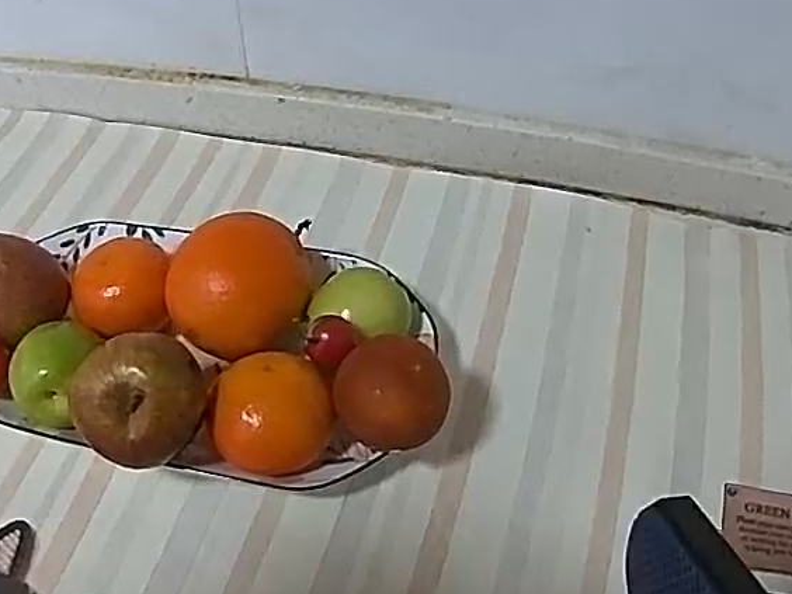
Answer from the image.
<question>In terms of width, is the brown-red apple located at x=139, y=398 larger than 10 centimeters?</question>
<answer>No.</answer>
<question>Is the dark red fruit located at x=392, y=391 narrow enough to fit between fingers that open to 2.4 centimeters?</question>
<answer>No.</answer>
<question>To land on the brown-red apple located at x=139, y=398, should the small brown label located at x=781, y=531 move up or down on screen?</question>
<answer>Up.</answer>
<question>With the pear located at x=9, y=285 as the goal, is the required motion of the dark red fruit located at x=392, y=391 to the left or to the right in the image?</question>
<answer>Left.</answer>
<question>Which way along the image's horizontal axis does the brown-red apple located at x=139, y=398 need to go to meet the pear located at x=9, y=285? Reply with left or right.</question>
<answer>Left.</answer>
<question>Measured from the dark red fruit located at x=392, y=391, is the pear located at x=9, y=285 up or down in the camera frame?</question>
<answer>Up.</answer>
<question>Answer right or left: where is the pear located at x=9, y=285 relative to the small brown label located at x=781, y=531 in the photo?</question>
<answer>Left.</answer>
